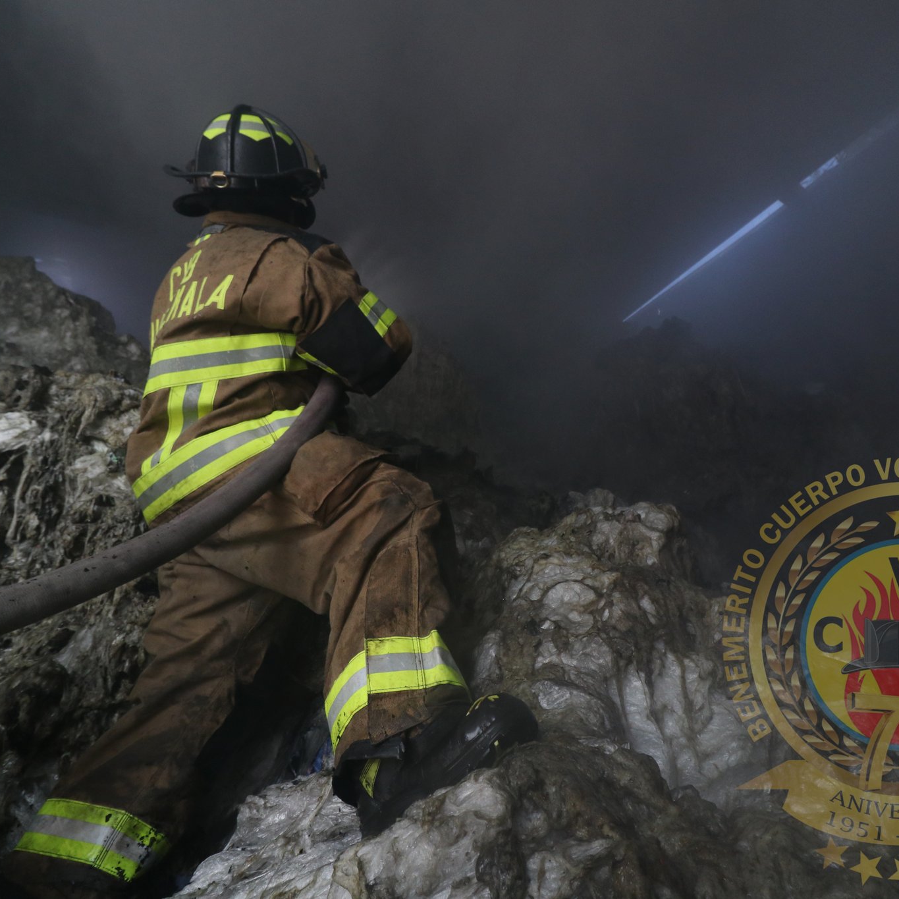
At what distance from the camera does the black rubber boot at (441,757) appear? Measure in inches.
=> 34.4 in, roughly.
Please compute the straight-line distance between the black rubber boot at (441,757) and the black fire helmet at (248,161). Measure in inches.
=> Looks like 53.0 in.
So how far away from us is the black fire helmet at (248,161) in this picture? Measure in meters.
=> 1.454 m from the camera.
